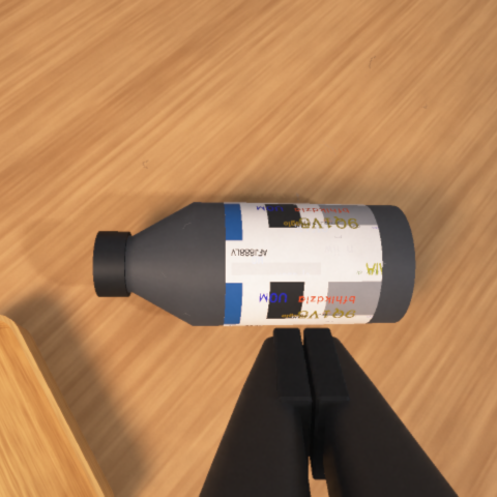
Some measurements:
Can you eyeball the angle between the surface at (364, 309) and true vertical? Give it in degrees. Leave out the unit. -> 25
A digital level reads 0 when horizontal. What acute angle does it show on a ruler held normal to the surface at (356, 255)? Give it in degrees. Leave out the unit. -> 77
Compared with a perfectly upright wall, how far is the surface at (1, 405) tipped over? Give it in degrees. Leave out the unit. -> 90
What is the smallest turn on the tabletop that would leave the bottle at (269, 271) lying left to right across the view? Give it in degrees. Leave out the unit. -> 2
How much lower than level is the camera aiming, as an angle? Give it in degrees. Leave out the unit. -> 68
